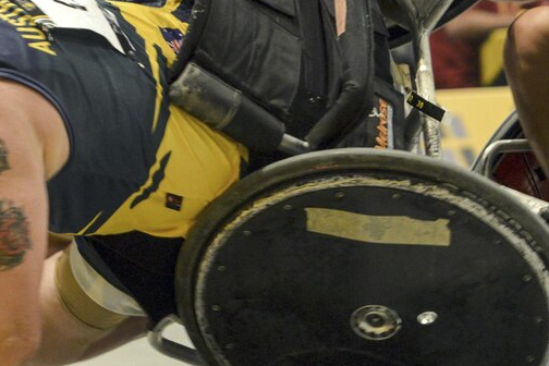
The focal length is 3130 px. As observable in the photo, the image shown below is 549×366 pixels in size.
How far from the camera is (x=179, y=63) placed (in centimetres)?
577

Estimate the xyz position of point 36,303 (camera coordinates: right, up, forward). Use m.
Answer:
(-0.39, -0.20, 5.11)

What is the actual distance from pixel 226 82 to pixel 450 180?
607mm

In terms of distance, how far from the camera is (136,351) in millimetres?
11262

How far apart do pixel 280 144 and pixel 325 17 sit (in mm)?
562

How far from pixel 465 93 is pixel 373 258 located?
31.3 feet

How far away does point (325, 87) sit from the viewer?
596 centimetres

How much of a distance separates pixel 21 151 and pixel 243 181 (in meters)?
0.52

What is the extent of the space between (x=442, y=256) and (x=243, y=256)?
14.2 inches

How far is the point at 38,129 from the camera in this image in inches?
207

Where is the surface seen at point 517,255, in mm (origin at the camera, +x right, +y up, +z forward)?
(425, -126, 5459)

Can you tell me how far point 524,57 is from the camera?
694 cm

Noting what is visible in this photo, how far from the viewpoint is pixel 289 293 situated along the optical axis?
5.66 m

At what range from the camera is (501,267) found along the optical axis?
18.1 ft

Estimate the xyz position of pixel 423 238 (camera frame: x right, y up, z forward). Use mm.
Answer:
(261, -97, 5496)

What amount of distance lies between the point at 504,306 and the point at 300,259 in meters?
0.37

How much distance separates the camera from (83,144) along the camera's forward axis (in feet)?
17.9

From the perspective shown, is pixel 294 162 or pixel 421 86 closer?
pixel 294 162

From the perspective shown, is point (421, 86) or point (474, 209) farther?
point (421, 86)

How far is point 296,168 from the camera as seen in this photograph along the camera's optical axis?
536 centimetres
